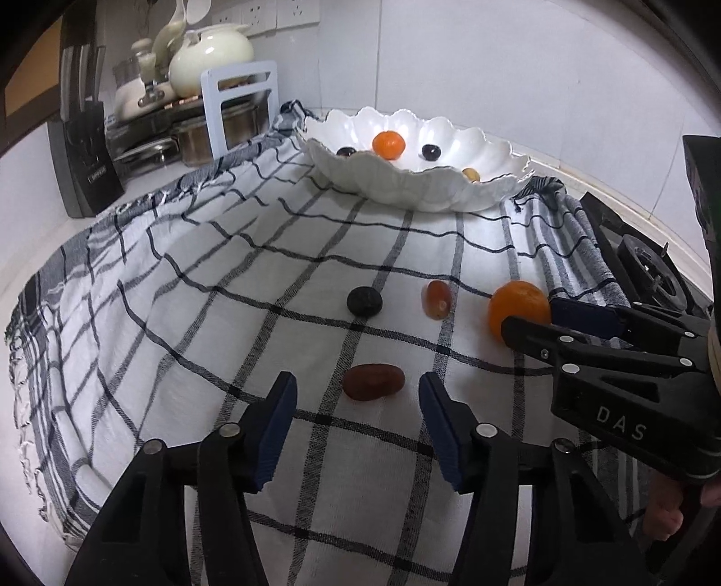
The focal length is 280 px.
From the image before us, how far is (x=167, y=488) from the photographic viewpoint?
4.8cm

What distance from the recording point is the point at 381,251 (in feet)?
0.729

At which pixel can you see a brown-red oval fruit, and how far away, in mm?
[373,388], 135 mm

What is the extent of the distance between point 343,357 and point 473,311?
96 mm

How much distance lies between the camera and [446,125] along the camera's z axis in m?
0.357

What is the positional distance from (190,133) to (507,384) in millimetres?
519

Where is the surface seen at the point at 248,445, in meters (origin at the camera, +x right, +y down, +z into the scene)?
(-0.031, 0.040, 0.068)

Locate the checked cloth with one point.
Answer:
[216,280]

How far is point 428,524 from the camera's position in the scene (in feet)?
0.315

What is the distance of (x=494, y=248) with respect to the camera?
23.1cm

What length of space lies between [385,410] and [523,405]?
84 mm

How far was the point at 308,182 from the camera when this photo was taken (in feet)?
0.990

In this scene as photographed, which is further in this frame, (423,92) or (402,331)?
(423,92)

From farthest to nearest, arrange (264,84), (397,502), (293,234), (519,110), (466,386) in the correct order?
(264,84), (519,110), (293,234), (466,386), (397,502)

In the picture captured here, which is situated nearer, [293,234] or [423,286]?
[423,286]

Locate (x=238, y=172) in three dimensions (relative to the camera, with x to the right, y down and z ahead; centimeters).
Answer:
(-16.3, -18.2, 32.4)

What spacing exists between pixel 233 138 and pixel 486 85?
42.2 cm

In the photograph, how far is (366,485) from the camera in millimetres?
110

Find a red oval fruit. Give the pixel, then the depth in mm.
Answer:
[436,299], 176 mm

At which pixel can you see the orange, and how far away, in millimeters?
(518,298), 149 millimeters

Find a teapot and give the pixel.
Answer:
[212, 64]

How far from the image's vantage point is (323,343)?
0.536 ft

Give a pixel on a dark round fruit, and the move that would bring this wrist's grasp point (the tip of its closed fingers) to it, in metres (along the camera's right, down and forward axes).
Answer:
(364,301), offset (0.005, -0.038, 0.042)
